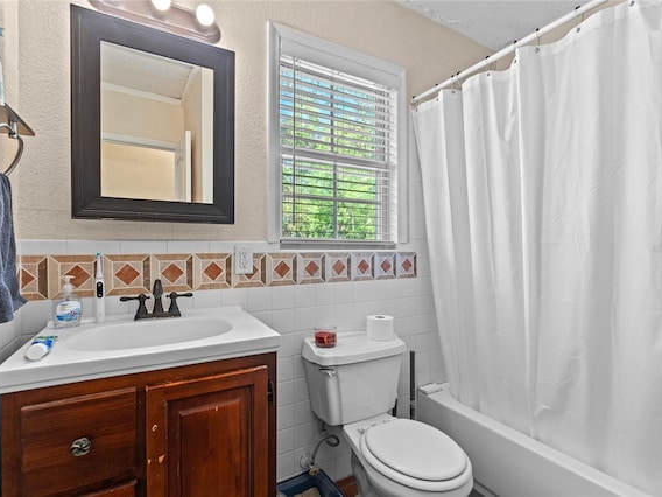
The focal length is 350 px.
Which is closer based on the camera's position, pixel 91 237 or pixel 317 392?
pixel 91 237

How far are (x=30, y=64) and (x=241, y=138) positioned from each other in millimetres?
737

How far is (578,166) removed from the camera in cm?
131

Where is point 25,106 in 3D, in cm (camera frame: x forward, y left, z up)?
(114, 103, 48)

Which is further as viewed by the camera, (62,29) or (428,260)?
(428,260)

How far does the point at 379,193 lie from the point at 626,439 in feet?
4.68

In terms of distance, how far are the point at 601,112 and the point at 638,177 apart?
26 cm

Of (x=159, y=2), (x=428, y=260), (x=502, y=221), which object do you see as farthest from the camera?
(x=428, y=260)

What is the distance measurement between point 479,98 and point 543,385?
4.20 feet

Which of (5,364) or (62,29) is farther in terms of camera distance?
(62,29)

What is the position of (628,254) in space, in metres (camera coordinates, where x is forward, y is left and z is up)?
(1.18, -0.98, -0.02)

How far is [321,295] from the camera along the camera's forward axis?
1.71 m

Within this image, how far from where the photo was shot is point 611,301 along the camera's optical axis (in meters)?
1.24

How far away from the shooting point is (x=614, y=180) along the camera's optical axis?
47.9 inches

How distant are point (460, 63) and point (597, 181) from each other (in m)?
1.36

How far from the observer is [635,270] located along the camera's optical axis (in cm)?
117

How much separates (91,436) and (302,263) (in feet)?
3.33

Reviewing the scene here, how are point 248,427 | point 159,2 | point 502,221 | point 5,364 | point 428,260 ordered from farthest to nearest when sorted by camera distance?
point 428,260, point 502,221, point 159,2, point 248,427, point 5,364

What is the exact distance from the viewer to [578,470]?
51.0 inches

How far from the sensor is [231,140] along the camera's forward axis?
1.44 metres

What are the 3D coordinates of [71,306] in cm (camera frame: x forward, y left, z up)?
(112, 85, -19)

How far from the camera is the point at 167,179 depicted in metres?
1.33

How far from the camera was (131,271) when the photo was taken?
1286 mm
